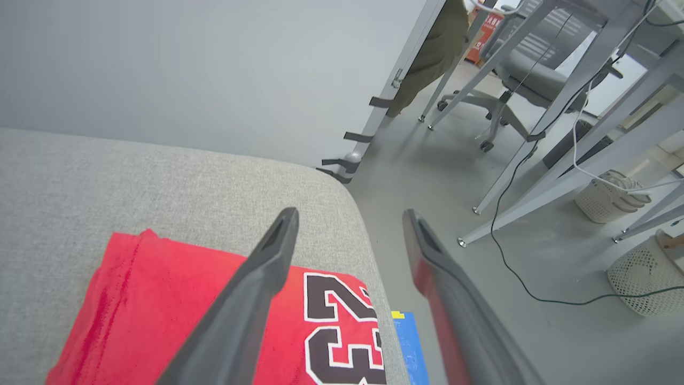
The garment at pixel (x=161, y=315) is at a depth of 173 mm.
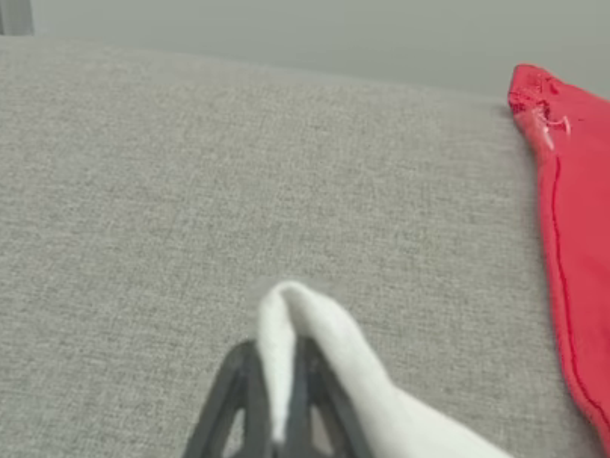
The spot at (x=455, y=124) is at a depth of 335 mm.
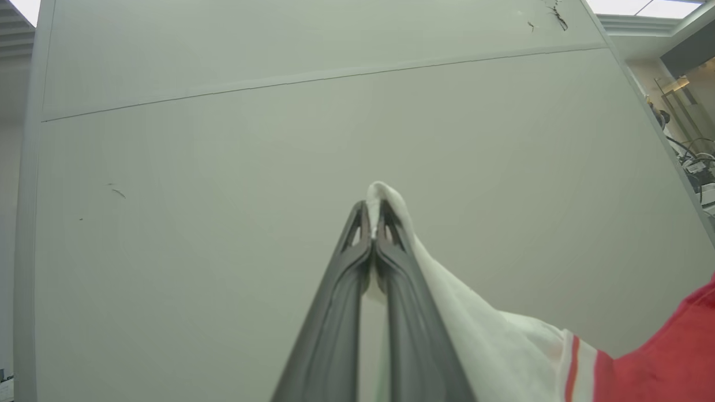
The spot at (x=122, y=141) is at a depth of 369 mm.
